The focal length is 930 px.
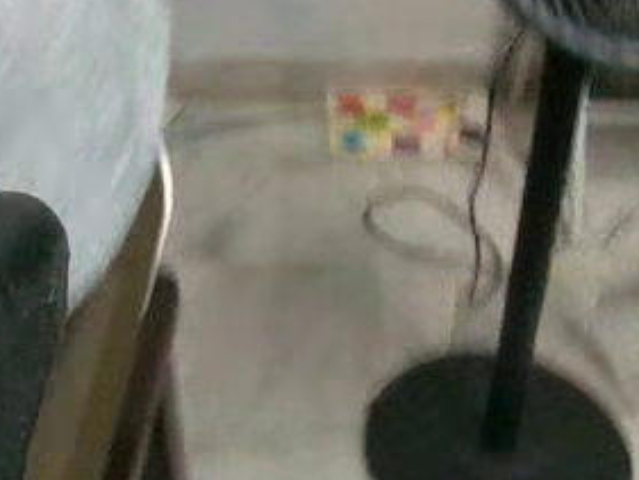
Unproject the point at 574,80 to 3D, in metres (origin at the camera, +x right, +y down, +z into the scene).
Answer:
(0.213, -0.133, 0.763)

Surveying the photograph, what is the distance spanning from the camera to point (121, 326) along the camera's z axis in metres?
0.423

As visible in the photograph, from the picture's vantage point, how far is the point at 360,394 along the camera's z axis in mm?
1119

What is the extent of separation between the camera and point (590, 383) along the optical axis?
3.784 feet

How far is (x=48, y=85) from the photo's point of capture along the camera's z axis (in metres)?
0.316

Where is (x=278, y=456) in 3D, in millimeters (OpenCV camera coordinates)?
(-46, 243, 1044)

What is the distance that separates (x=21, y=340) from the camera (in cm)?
8.6

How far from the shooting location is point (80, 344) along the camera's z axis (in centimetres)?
37.3

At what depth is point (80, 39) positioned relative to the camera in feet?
1.105

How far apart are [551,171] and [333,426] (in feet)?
1.381

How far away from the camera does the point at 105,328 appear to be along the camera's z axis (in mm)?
402

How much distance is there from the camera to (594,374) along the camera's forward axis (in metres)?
1.164

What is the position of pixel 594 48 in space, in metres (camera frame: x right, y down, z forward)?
(0.190, -0.132, 0.629)
